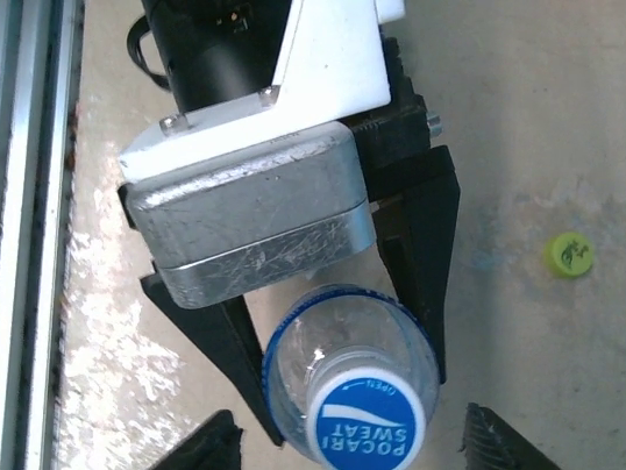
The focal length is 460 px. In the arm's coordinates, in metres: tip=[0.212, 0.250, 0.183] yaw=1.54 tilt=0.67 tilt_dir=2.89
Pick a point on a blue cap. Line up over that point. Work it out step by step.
Blue cap: pixel (364, 418)
Where the gripper would land: (342, 421)
Gap right in the image: about 0.005 m
Gap up in the image: about 0.001 m
Image right, in the arm's axes = (cos(yaw), sin(yaw)) = (cos(1.54), sin(1.54)) = (0.031, 1.000)
Image up, in the arm's axes = (-sin(yaw), cos(yaw)) = (-1.000, 0.031)
Move = gap right * image right + gap up * image up = 0.005 * (0.031, 1.000) + 0.001 * (-1.000, 0.031) = (-0.001, 0.005) m
Goal = tip + move = (0.212, 0.250) + (-0.001, 0.005) = (0.211, 0.255) m
Length of the move = sqrt((-0.001)^2 + 0.005^2) = 0.005 m
Lined up before the move (within 0.02 m)? 0.005 < 0.02, so yes
